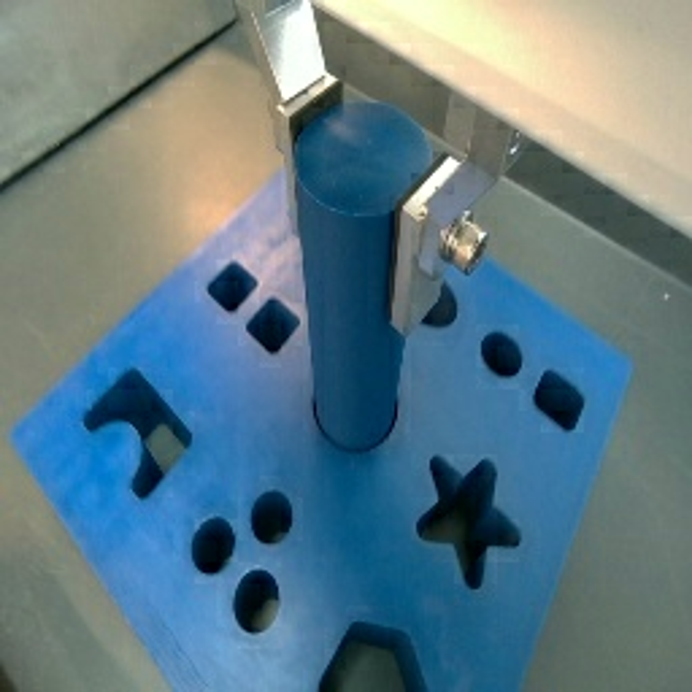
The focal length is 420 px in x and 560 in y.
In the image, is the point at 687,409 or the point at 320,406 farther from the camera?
the point at 687,409

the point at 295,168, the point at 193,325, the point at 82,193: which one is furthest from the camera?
the point at 82,193

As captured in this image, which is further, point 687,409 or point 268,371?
point 687,409

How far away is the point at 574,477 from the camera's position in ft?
0.646

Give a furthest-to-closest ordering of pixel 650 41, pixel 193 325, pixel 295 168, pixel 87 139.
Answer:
pixel 87 139 > pixel 193 325 > pixel 295 168 > pixel 650 41

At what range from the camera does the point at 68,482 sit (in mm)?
190

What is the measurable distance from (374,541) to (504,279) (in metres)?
0.141

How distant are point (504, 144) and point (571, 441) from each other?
148mm

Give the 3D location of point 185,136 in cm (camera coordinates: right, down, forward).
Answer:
(-14.1, -14.5, 38.6)

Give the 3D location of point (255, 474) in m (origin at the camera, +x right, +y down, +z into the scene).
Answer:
(-0.038, 0.044, 0.194)

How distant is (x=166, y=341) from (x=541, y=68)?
0.658ft

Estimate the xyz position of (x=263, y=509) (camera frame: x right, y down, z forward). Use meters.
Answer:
(-0.035, 0.058, 0.197)

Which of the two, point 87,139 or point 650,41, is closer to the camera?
point 650,41

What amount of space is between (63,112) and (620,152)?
441 millimetres

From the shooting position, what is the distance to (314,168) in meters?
0.113

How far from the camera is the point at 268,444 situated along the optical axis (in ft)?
0.657

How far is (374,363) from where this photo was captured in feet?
0.480

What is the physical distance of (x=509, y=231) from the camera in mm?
339

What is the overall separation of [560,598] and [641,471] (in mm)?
85

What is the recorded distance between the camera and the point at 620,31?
0.219ft

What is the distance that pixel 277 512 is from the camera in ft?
0.669

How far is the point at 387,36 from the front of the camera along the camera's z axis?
8.8 centimetres

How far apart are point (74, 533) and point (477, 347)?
0.668 ft
